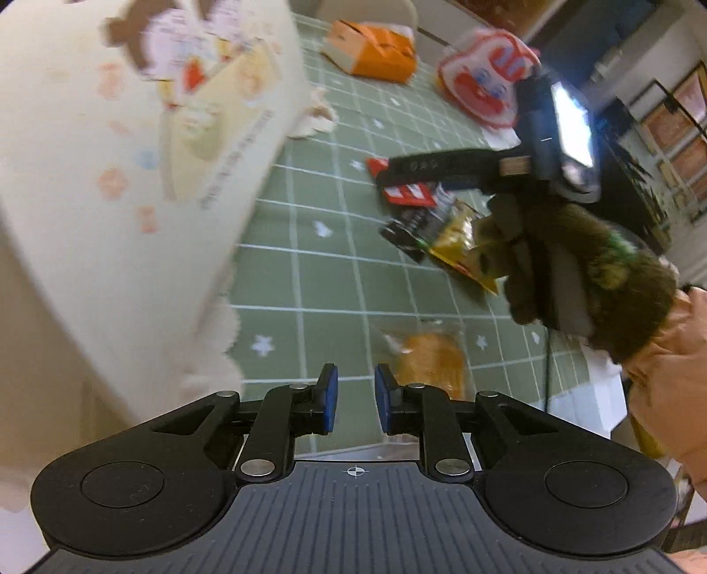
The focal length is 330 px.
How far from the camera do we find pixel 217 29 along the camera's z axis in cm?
13.8

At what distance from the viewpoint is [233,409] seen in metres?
0.087

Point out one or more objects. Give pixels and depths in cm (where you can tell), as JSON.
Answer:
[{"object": "red packet", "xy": [408, 194]}, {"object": "wrapped orange pastry", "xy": [429, 362], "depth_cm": 21.7}, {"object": "red-and-white rabbit-face pack", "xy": [480, 83], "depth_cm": 53.2}, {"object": "brown furry glove", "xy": [635, 300]}, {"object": "orange box", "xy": [372, 47], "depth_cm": 41.0}, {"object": "green checked tablecloth", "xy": [317, 265], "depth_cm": 25.3}]

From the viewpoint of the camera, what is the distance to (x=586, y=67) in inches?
64.77

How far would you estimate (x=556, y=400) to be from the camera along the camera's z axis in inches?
12.52

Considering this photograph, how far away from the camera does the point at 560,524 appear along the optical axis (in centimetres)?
3.8

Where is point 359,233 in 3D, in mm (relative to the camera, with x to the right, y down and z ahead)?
(3, -52, 289)

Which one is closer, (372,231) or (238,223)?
(238,223)

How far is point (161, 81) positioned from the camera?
0.366ft

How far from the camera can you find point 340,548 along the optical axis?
0.132 ft

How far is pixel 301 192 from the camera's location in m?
0.281

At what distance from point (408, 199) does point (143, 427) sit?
31.0 centimetres

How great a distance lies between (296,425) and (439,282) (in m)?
0.240

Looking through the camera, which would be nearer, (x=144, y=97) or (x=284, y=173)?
(x=144, y=97)

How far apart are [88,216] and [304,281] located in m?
0.165

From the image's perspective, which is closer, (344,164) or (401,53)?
(344,164)

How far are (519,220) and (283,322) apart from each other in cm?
17.1

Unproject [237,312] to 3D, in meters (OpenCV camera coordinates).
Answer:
(-0.078, 0.013, 0.207)
